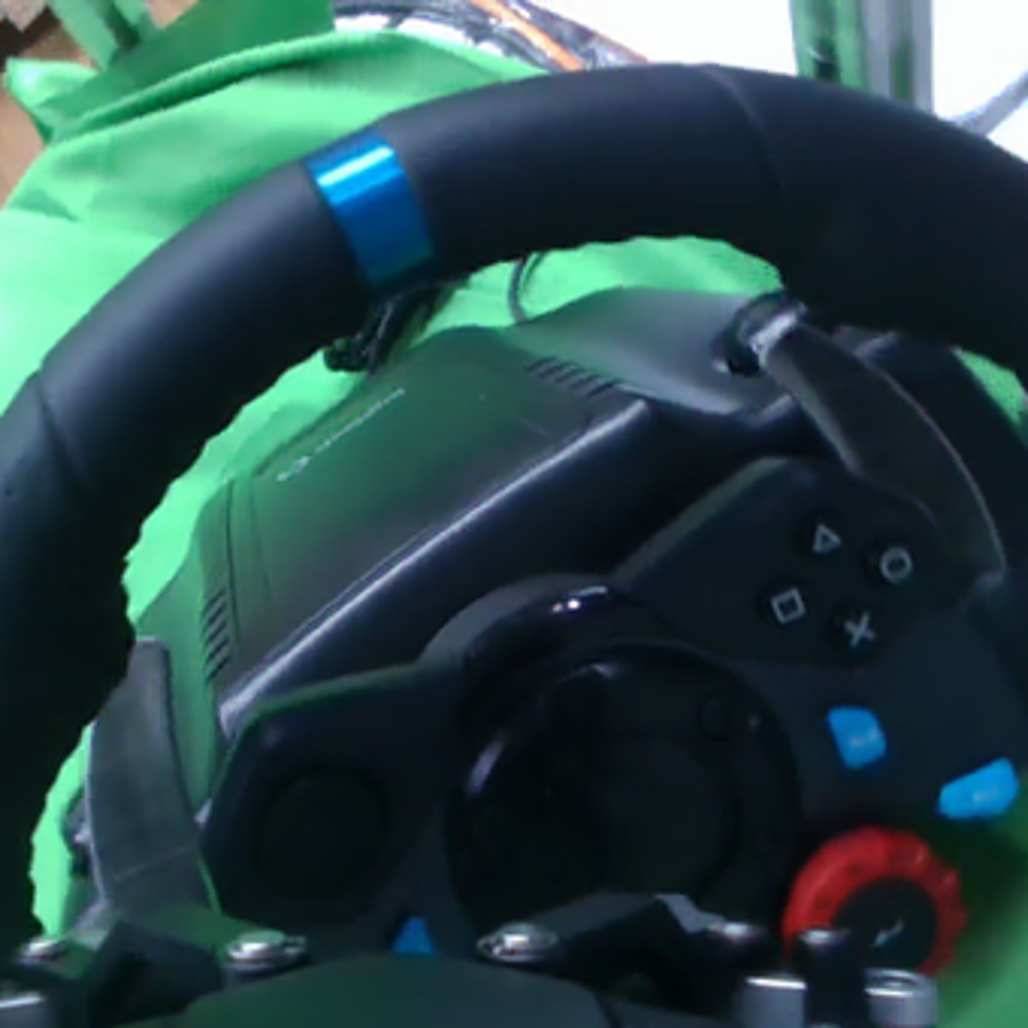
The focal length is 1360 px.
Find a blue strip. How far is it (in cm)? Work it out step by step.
Pixel: (355, 167)
Endpoints: (343, 143), (412, 281)
Size in the image = √((412 - 343)² + (281 - 143)²) = 154 px
Physical size ≈ 2.4 cm
Distance from the camera = focal length · physical size / size in the image = 1360 · 2.4 / 154 = 21.2 cm
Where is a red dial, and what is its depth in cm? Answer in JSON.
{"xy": [878, 887], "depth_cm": 26.8}
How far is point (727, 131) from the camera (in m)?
0.218
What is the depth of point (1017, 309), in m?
0.234
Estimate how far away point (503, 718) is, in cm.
25.3
